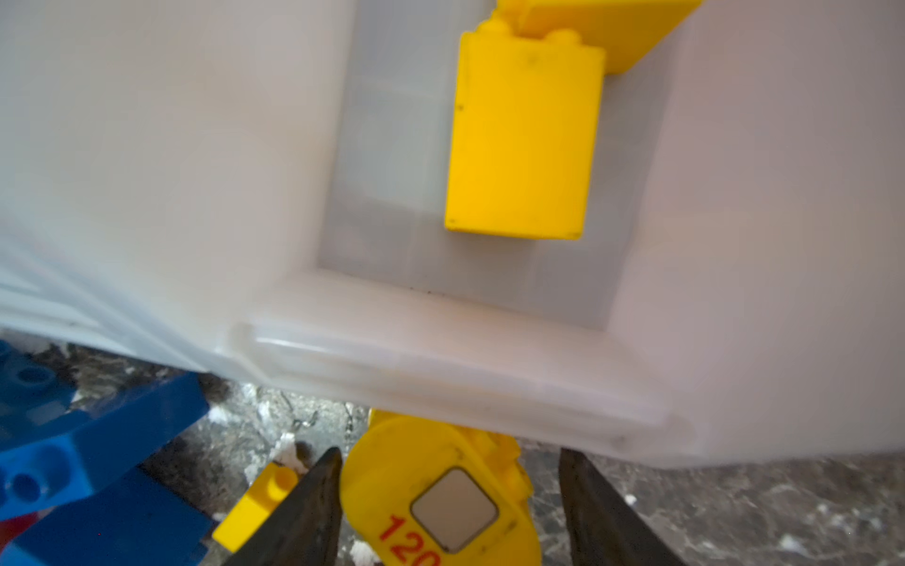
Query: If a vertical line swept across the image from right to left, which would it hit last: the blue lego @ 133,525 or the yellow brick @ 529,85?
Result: The blue lego.
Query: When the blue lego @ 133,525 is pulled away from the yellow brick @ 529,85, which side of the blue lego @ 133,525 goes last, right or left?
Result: Right.
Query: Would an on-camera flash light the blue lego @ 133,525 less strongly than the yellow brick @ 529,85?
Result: Yes.
